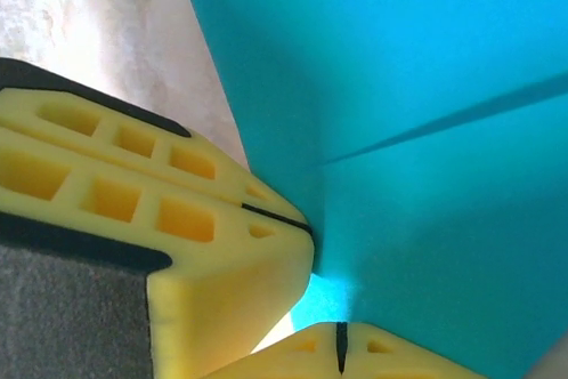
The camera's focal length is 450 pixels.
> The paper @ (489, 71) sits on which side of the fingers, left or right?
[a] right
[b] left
[a]
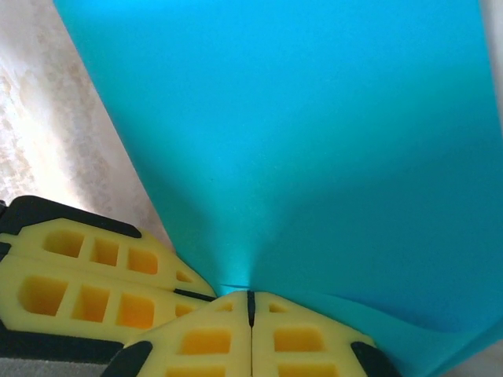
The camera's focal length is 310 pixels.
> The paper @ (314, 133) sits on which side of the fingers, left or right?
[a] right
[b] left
[a]
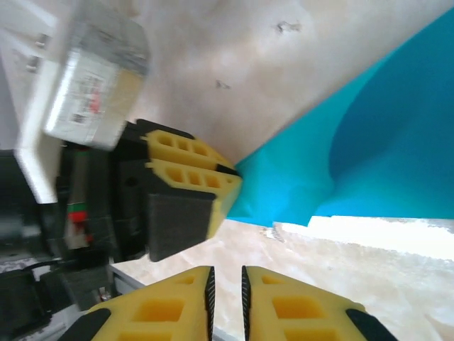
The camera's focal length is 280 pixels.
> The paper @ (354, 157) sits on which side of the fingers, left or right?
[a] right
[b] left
[a]
